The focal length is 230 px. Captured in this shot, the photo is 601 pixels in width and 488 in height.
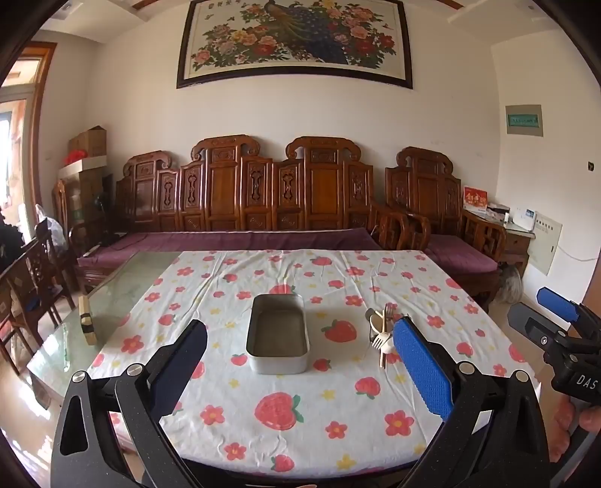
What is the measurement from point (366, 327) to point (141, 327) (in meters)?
0.585

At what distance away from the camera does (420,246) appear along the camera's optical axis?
1.057m

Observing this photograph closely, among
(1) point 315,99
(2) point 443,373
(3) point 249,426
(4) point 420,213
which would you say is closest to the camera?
(2) point 443,373

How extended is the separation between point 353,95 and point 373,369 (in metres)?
1.663

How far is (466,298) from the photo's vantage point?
61.6 centimetres

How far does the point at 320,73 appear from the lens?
4.096 feet

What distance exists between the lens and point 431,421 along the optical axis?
0.279m

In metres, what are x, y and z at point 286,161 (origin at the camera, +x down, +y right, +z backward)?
(-0.637, -0.096, -1.483)

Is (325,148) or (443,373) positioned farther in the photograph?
(325,148)

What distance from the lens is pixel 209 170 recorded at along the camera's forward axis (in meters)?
1.476

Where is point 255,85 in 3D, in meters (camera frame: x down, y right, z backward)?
(-1.208, -0.318, -1.289)

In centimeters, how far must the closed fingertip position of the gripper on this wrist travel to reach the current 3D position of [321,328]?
42.9

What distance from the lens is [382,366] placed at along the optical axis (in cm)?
41.5

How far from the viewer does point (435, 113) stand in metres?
1.333

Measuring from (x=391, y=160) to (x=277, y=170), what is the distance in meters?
0.830

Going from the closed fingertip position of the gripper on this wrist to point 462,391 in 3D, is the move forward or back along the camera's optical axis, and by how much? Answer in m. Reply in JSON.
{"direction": "back", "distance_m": 0.079}

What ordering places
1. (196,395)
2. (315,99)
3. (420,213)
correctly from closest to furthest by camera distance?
1. (196,395)
2. (315,99)
3. (420,213)

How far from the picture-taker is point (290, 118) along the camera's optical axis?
55.24 inches

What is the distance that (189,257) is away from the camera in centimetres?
87.4

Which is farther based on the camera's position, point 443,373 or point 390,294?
point 390,294

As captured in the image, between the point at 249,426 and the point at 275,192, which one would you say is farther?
the point at 275,192

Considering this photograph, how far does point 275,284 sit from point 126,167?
1.757 metres

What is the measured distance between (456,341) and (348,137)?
4.752 ft

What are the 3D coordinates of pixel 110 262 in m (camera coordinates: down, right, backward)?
(0.044, -1.145, -1.051)

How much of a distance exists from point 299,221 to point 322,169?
38.9cm

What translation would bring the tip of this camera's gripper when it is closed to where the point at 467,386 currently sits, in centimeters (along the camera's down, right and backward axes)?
(1.0, 5.7, 7.7)

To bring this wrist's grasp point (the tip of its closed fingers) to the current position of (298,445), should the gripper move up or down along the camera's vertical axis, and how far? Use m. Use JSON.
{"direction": "down", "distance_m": 0.259}
